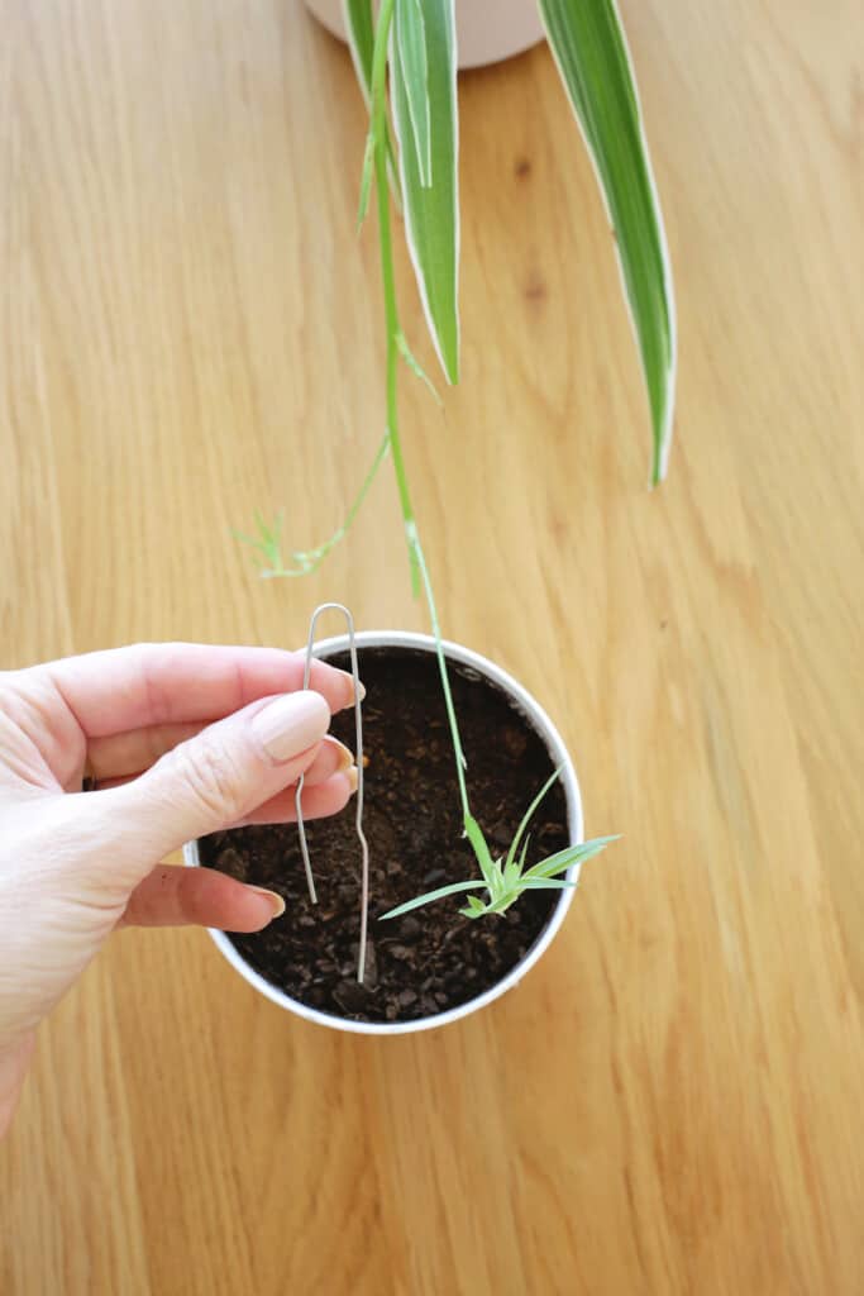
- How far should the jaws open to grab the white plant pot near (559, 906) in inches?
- approx. 4.0 inches
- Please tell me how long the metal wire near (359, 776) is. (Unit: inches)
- approx. 3.8 inches
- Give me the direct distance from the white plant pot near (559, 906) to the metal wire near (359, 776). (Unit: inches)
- approx. 2.5 inches
